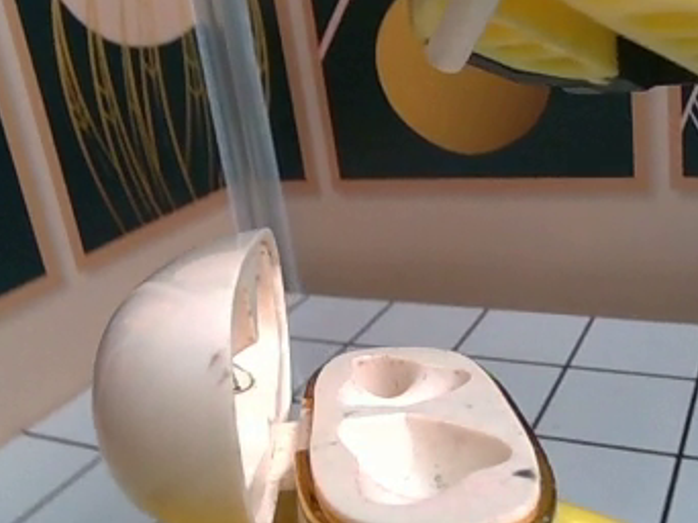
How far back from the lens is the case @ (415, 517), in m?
0.061
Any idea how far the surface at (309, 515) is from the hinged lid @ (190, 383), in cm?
1.4
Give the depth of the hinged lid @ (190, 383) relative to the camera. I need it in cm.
6.6
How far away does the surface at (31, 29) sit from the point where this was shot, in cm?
67.1
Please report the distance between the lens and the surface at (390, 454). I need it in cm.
7.5
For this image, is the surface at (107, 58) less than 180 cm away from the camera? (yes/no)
Yes.
